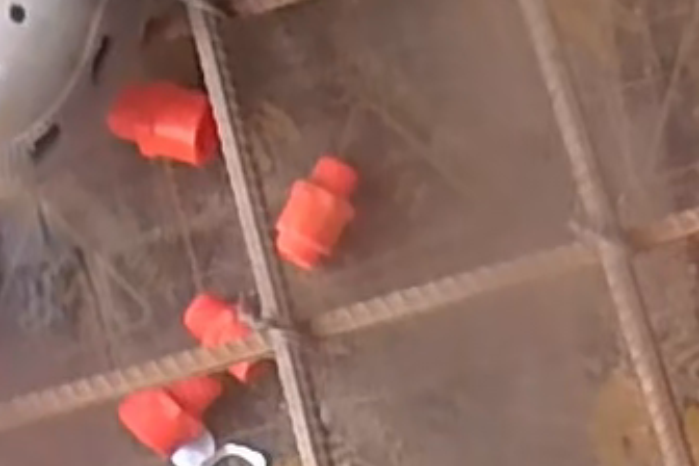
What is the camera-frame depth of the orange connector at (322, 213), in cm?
61.6
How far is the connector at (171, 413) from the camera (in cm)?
61.0
